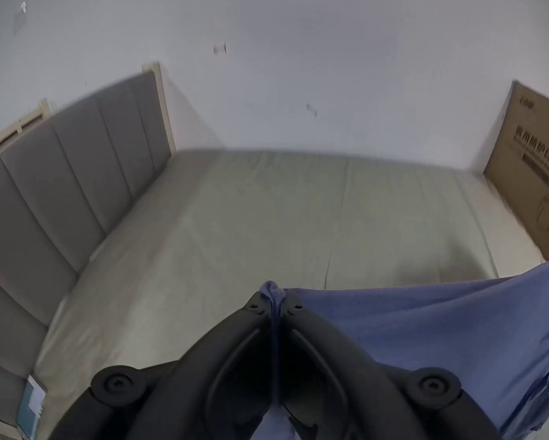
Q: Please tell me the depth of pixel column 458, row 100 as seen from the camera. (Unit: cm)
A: Approximately 61.3 cm.
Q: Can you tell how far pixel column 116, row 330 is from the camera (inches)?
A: Approximately 13.8 in.
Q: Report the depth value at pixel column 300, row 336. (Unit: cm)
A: Approximately 7.6 cm.
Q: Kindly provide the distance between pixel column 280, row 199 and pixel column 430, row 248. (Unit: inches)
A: Approximately 17.1 in.
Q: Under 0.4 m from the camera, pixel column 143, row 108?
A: No.
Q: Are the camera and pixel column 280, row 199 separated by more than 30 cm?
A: Yes.
